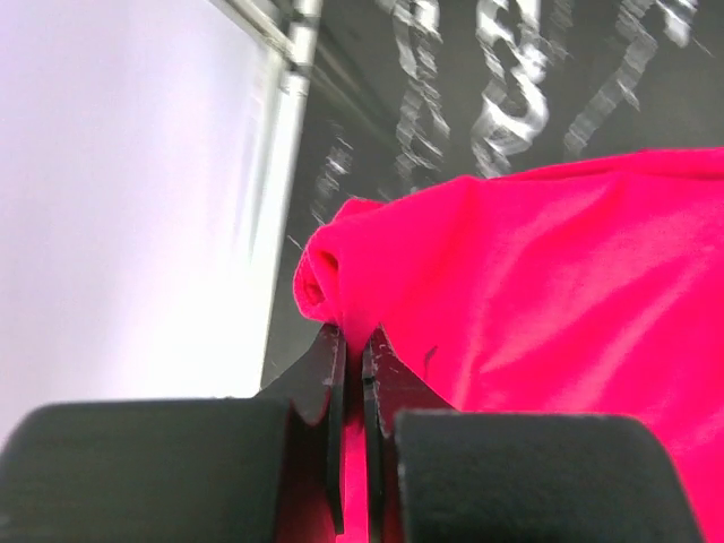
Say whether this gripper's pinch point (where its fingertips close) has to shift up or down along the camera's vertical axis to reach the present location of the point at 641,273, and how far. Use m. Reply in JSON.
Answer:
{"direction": "up", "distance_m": 0.020}

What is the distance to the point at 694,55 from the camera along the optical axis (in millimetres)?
199

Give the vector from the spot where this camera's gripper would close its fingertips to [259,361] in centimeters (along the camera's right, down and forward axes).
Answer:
(-6.2, 3.4, 12.3)

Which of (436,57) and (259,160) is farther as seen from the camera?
(259,160)

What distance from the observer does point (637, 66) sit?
0.205m

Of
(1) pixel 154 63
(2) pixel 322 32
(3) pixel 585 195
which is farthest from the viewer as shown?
(2) pixel 322 32

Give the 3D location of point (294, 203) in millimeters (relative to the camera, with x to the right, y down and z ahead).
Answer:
(-41, -43, 262)

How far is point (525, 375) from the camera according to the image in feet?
0.607

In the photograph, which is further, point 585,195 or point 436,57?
point 436,57

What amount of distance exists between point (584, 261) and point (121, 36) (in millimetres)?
221

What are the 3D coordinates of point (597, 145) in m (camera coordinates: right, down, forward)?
(0.113, -0.063, 0.212)

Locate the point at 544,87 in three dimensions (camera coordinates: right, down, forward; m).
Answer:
(0.090, -0.094, 0.218)

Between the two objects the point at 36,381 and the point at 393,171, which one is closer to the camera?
the point at 36,381

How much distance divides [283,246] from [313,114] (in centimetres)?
7.9

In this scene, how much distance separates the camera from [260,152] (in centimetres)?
26.9

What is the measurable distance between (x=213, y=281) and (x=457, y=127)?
0.568ft

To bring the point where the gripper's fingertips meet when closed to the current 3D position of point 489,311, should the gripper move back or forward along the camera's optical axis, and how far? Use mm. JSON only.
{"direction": "forward", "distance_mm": 30}

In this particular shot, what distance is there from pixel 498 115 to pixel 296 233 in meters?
0.128

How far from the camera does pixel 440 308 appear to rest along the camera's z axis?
0.164 m

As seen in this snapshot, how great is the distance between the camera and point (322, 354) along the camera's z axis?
109 millimetres

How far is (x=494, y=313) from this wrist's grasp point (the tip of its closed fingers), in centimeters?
6.4

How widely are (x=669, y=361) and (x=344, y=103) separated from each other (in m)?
0.204

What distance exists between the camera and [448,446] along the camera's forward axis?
0.125 ft

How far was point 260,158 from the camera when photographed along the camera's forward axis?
269 millimetres

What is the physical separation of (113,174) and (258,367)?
13.5 cm

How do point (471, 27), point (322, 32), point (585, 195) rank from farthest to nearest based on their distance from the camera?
point (322, 32) → point (471, 27) → point (585, 195)

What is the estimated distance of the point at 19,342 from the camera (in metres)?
0.176
